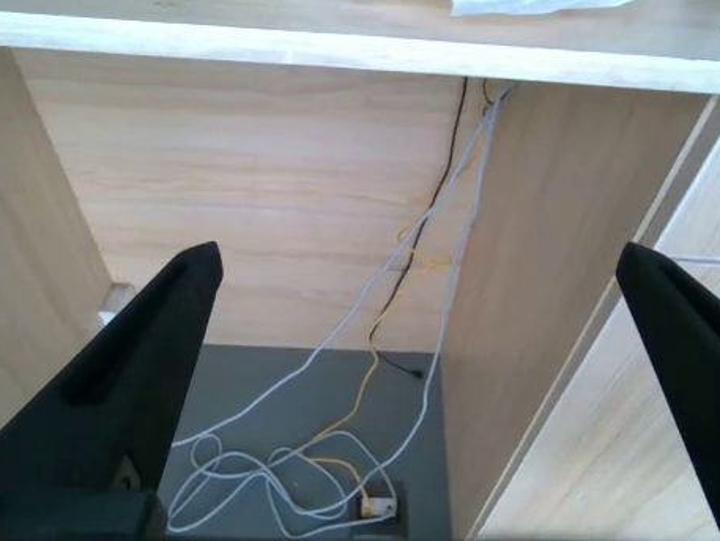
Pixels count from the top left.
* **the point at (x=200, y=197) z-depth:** 101 cm
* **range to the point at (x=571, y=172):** 52 cm
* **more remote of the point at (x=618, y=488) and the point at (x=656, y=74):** The point at (x=618, y=488)
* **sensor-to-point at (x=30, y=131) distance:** 89 cm
